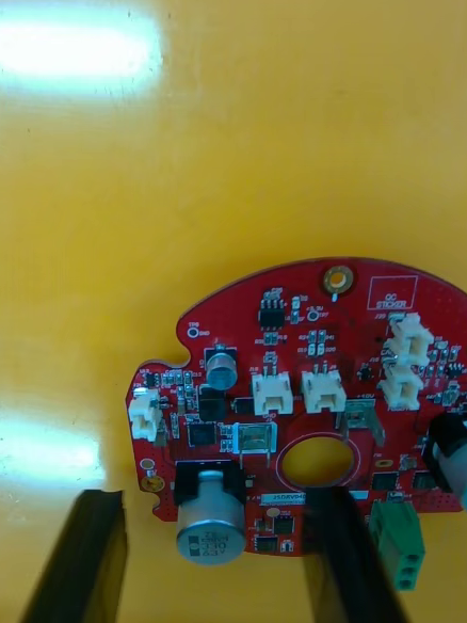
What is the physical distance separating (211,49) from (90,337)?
0.070 m

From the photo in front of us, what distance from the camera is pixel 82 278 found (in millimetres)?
98

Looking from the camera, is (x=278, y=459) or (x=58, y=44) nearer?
(x=58, y=44)

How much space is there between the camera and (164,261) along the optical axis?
0.097 m

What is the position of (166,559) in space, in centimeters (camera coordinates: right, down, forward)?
(-2.0, 7.4, 12.5)

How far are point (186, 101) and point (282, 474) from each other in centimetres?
9.1

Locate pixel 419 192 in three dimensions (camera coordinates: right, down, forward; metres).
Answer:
(0.042, -0.027, 0.094)

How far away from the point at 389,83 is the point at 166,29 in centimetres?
4.7

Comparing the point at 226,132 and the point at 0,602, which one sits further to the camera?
the point at 0,602

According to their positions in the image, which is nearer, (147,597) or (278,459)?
(278,459)

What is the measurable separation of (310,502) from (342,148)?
80mm

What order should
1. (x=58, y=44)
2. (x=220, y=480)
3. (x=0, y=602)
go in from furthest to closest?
(x=0, y=602) → (x=220, y=480) → (x=58, y=44)

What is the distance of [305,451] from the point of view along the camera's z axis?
0.103 metres

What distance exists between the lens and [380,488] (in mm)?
111

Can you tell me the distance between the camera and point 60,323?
0.101m

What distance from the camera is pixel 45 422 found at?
0.109 meters

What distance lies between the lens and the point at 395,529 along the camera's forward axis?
10.9 centimetres

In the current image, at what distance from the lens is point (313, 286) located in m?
0.088

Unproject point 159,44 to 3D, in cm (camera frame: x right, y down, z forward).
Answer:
(-1.5, -5.4, 8.3)

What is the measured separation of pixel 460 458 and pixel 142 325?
0.080 meters

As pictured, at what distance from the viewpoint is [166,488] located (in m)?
0.109

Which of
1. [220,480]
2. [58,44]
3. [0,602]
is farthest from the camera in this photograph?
[0,602]

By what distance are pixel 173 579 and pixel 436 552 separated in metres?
0.079
